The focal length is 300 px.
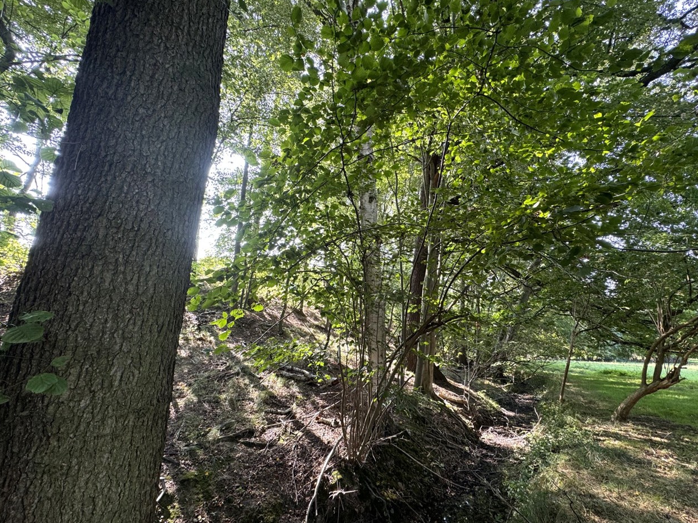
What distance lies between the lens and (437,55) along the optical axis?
164cm

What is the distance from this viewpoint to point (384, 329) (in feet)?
9.49

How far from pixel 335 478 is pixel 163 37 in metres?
3.47

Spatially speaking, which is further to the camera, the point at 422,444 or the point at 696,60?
the point at 422,444

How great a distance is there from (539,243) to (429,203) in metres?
1.68

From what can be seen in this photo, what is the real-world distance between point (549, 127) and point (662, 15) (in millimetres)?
4899

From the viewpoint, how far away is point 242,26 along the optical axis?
508cm

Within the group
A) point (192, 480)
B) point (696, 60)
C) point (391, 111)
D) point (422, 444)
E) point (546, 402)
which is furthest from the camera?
point (546, 402)

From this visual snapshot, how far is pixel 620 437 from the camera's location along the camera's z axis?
5610 millimetres

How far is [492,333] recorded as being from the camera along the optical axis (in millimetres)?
5240

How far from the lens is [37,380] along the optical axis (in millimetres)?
854

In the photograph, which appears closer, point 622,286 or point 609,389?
point 622,286

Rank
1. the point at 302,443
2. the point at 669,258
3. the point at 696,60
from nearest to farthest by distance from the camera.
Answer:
the point at 696,60, the point at 302,443, the point at 669,258

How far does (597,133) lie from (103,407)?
2.94m

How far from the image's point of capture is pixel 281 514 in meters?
2.57

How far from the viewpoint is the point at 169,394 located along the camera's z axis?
119 centimetres

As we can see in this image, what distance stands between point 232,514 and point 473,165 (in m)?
3.62

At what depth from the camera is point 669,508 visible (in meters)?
3.07

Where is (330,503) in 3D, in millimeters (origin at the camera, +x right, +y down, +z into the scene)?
(-167, 2226, 2693)

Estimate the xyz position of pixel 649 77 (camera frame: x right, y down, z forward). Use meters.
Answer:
(3.56, -2.16, 3.60)

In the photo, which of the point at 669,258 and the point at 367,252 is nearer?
the point at 367,252

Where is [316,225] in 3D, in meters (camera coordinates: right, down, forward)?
(-0.29, -0.31, 2.71)

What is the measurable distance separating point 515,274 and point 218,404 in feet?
18.7
